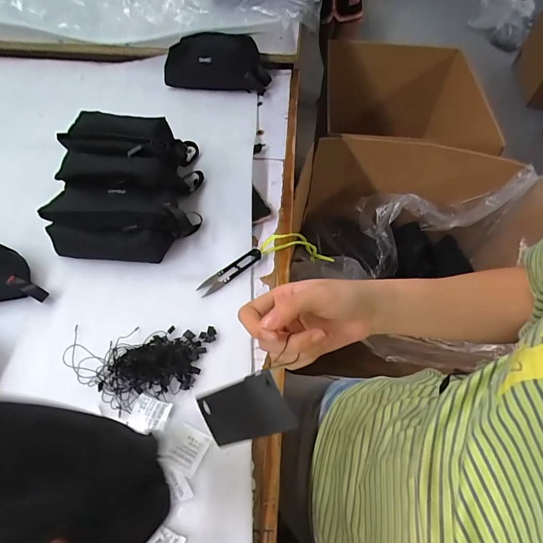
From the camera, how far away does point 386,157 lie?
96.8 cm

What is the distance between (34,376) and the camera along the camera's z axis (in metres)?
0.41

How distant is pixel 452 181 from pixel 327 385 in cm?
86.9

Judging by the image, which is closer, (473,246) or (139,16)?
(139,16)

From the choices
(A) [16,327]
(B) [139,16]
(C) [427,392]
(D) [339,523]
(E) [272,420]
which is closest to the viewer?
(E) [272,420]

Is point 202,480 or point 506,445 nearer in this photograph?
point 506,445

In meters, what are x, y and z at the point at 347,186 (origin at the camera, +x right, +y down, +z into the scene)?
(0.232, -0.259, 1.045)

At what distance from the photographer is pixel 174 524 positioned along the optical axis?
317 mm

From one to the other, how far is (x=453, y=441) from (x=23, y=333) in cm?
49.2

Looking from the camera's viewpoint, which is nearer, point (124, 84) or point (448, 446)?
point (448, 446)

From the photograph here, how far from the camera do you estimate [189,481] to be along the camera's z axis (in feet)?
1.10

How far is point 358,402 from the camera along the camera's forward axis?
1.398 ft

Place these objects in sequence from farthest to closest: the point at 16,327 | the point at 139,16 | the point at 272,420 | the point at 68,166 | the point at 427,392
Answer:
the point at 139,16 > the point at 68,166 > the point at 16,327 > the point at 427,392 > the point at 272,420

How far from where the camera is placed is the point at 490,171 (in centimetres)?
106.3

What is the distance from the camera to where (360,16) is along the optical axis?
1595mm

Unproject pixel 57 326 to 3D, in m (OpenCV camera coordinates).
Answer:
(-0.273, 0.070, 0.438)

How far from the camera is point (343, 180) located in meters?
1.03

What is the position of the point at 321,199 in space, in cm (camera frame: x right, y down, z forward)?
(15.6, -22.5, 107.0)

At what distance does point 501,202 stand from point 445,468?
0.85m

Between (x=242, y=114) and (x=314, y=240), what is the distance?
1.475ft

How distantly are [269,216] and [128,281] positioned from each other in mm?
231

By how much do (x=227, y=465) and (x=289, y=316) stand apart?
196 millimetres

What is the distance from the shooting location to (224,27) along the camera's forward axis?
0.73 m
